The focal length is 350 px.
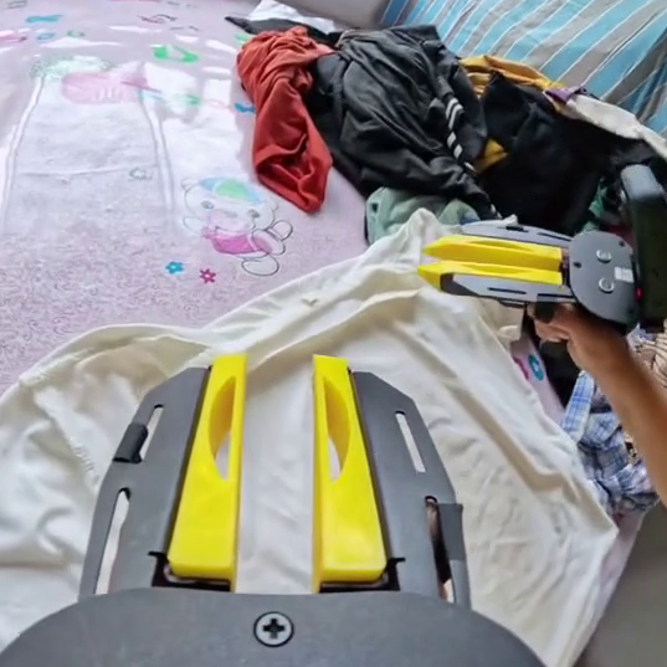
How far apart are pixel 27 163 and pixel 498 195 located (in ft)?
3.730

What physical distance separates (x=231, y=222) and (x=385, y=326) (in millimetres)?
284

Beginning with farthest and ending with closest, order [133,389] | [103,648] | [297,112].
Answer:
1. [297,112]
2. [133,389]
3. [103,648]

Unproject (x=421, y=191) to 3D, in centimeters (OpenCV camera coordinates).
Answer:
(20.0, -30.6, 73.5)

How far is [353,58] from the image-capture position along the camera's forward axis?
2.655 ft

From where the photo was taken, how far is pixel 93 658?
29 mm

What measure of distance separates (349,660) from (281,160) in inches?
27.40

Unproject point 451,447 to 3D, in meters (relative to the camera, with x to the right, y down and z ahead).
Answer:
(0.180, 0.164, 0.496)

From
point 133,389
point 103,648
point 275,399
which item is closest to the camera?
point 103,648

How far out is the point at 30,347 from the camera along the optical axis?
275 mm

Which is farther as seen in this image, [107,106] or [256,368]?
[107,106]

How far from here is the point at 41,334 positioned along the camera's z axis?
28.8 cm

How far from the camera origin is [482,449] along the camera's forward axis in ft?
1.717

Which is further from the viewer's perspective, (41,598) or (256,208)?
(256,208)

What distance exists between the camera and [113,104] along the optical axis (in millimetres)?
528

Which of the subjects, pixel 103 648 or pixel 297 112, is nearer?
pixel 103 648

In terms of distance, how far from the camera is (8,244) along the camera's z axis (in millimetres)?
304

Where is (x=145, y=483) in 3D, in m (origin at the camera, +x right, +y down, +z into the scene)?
(-0.042, 0.034, 0.067)

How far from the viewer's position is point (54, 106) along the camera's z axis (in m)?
0.450

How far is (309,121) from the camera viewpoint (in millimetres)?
665

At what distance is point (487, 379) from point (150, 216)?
2.007 ft

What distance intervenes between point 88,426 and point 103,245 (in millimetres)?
241

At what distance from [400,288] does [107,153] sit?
539mm
